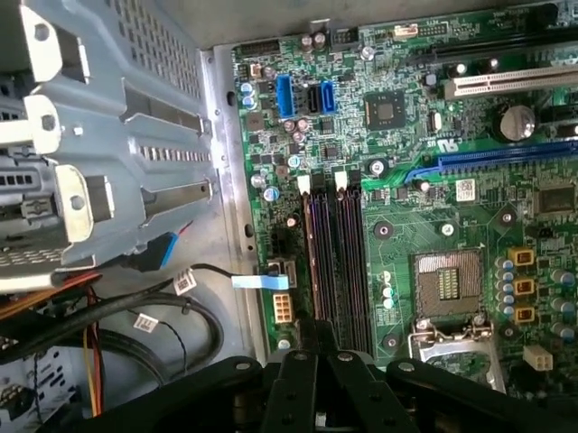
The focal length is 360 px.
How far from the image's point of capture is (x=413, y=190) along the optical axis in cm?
22.0

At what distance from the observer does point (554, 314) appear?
0.227m

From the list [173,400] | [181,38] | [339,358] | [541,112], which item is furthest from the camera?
[541,112]

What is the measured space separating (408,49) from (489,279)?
15.1 cm

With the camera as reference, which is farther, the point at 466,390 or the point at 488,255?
the point at 488,255

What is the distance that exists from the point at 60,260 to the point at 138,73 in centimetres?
7.1

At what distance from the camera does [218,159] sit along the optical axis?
23.5cm

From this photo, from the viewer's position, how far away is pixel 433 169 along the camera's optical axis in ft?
0.664

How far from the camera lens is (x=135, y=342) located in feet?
0.741

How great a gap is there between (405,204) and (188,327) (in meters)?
0.172

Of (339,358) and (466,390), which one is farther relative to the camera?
(339,358)

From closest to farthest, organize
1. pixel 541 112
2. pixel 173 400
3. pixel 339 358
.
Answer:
pixel 173 400, pixel 339 358, pixel 541 112

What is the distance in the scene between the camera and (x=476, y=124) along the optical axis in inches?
8.35

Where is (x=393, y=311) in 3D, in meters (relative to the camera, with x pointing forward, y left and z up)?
(0.232, -0.068, -0.059)

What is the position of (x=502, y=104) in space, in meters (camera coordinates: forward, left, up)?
(0.207, -0.124, 0.068)

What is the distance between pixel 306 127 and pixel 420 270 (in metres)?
0.114

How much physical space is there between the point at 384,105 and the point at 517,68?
77mm

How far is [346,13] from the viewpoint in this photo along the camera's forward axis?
190 mm

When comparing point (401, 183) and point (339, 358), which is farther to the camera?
point (401, 183)

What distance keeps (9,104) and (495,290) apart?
0.322 meters

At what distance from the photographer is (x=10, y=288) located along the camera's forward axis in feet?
0.315

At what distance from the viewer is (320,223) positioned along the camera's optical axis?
0.218 meters

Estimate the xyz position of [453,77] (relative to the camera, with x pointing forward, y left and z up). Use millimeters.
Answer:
(205, -95, 83)
